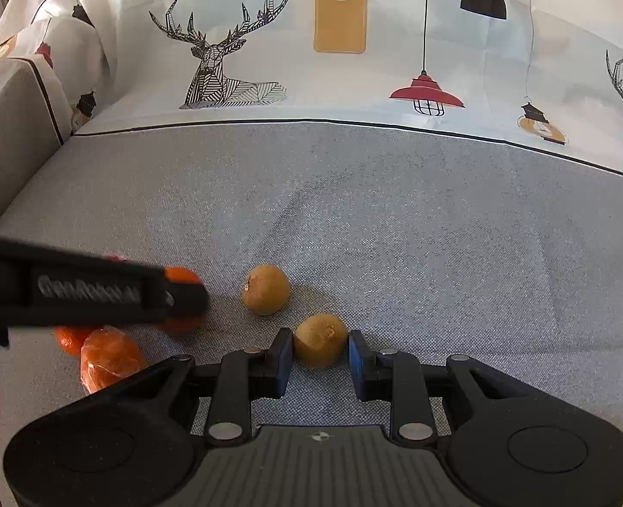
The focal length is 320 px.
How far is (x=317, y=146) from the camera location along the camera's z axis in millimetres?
265

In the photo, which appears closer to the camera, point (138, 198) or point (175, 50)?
point (138, 198)

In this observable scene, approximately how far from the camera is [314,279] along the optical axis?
7.58 inches

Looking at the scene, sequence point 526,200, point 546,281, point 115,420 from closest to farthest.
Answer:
point 115,420
point 546,281
point 526,200

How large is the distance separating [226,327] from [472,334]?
14.1 cm

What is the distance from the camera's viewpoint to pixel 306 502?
4.0cm

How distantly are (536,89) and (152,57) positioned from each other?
507 mm

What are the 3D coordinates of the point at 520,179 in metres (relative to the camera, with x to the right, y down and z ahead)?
(0.179, -0.065, 0.232)

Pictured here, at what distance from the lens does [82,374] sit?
13.0 cm

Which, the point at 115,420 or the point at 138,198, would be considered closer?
the point at 115,420

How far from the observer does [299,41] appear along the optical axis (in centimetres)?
32.4

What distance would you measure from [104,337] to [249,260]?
0.332ft

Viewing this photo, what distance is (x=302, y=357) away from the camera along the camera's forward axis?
0.14 meters

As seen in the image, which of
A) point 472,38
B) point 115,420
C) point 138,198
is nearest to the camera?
point 115,420

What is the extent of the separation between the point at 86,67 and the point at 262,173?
1.151 feet

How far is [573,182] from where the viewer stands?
228 mm

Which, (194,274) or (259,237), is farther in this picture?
(259,237)

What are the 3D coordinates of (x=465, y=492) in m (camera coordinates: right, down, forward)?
(0.026, 0.040, 0.039)

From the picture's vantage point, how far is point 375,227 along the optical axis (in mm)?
211

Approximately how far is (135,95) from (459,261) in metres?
0.44

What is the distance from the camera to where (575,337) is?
151 millimetres

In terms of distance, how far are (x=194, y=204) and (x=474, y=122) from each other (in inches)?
10.87

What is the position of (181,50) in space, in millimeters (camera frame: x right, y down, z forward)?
(-176, -271, 344)
